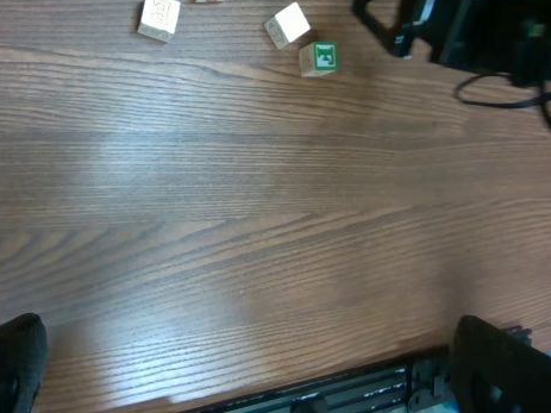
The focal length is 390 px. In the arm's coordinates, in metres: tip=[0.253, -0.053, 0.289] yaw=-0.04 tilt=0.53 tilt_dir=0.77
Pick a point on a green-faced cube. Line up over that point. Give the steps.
Green-faced cube: pixel (319, 55)
Going straight down, the gripper lands at: (124, 211)
Gap right in the image ≈ 0.194 m
Gap up in the image ≈ 0.161 m
Image right, in the arm's axes = (cos(yaw), sin(yaw)) = (cos(-0.04), sin(-0.04)) = (0.999, -0.040)
Image up, in the arm's axes = (-sin(yaw), cos(yaw)) = (0.040, 0.999)
Move = gap right × image right + gap up × image up = 0.194 × (0.999, -0.040) + 0.161 × (0.040, 0.999) = (0.200, 0.153) m
Target = tip + move = (0.253, -0.053) + (0.200, 0.153) = (0.453, 0.100) m
Distance to move = √(0.200² + 0.153²) = 0.252 m
Lined up to begin with (within 0.02 m)? 0.252 ≥ 0.02, so no
